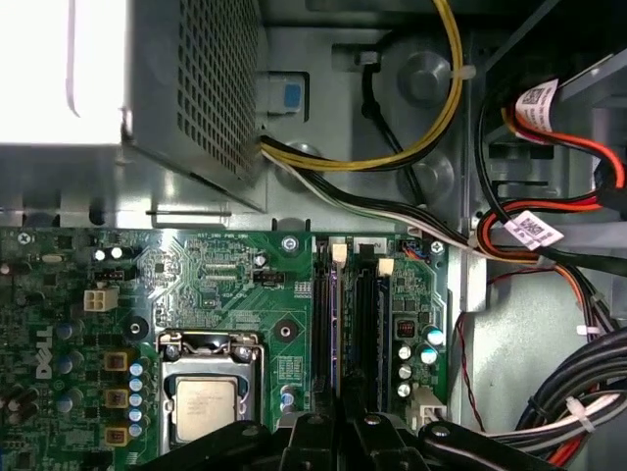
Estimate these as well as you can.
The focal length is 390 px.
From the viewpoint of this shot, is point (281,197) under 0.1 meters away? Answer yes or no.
no
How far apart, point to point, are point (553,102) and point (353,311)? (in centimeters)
11.4
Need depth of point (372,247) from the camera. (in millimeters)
187
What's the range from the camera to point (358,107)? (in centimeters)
20.2
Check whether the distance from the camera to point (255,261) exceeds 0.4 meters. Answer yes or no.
no
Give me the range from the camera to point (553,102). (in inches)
5.2
